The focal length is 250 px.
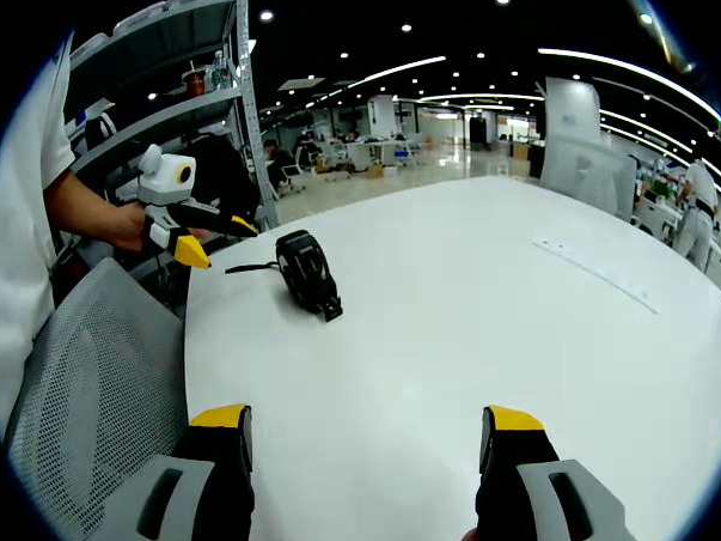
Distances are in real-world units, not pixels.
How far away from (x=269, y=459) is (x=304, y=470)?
3.0cm

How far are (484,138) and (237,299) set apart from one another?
6.207 m

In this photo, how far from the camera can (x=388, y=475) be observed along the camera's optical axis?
0.420 ft

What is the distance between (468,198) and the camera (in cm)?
59.3

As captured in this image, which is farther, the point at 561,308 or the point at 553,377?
the point at 561,308

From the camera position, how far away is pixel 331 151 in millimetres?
4884

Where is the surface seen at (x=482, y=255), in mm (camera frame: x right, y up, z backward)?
(180, 23, -345)

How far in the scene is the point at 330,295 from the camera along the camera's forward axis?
0.305 meters

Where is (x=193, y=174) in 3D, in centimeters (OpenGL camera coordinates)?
(-22.5, 13.1, -26.9)

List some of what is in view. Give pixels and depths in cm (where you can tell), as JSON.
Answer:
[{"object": "tape measure", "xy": [307, 269], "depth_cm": 29.4}, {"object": "grey mesh chair", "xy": [90, 386]}]

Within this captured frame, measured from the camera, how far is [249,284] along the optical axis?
39.0cm

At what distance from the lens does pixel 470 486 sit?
0.358 feet

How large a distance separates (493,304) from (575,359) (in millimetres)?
114

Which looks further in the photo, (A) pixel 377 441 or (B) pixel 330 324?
(B) pixel 330 324

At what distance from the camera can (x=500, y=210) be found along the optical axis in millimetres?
496

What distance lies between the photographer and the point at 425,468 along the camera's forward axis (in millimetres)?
128

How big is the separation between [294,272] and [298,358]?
11.1 cm

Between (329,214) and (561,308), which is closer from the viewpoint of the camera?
(561,308)
